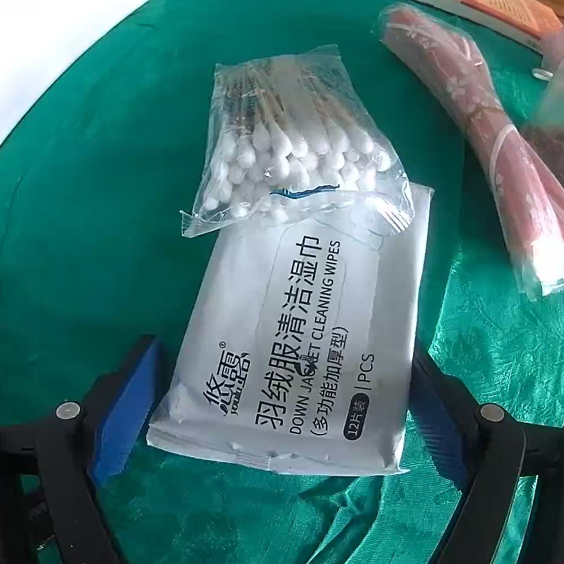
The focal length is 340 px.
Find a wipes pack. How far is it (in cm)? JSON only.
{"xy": [293, 369], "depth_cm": 10.0}
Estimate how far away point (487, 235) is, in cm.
13.2
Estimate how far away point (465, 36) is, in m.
0.18
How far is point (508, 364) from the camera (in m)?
0.11
